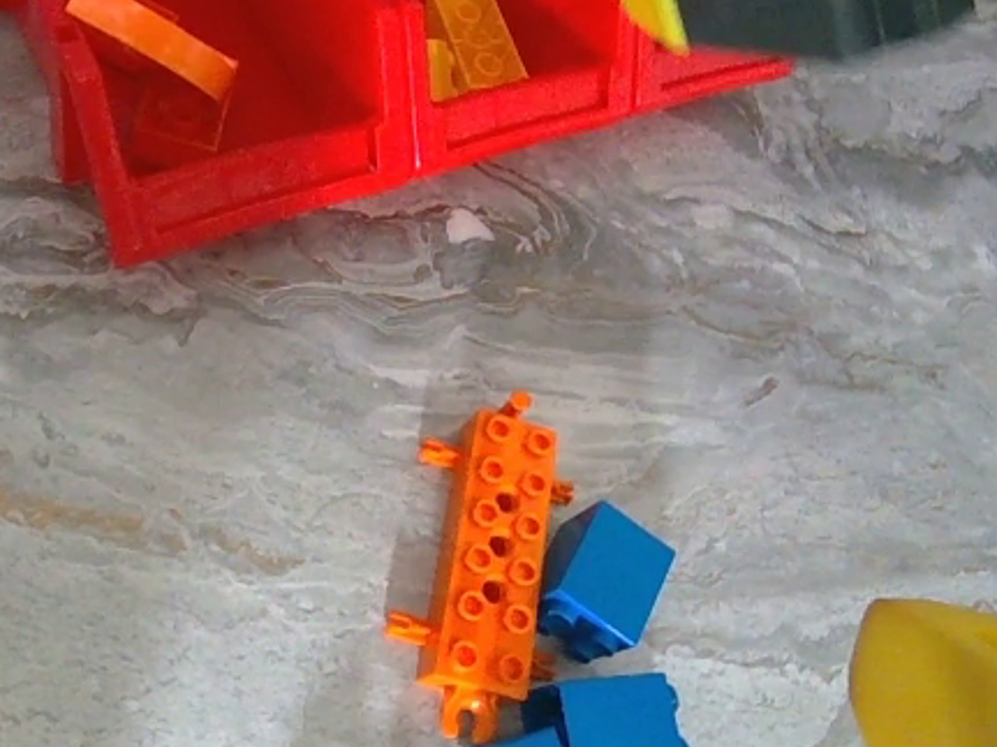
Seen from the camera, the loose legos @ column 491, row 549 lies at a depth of 30.4 cm.
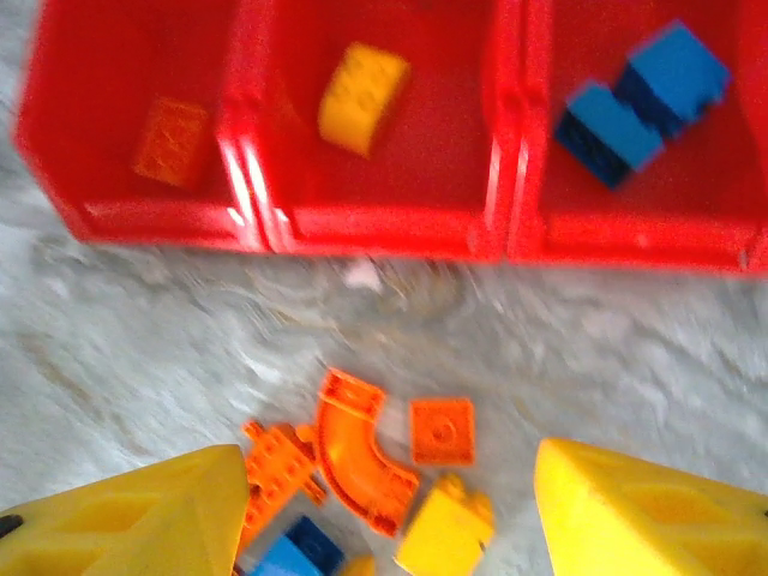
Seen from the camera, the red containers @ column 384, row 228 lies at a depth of 23.1 cm.
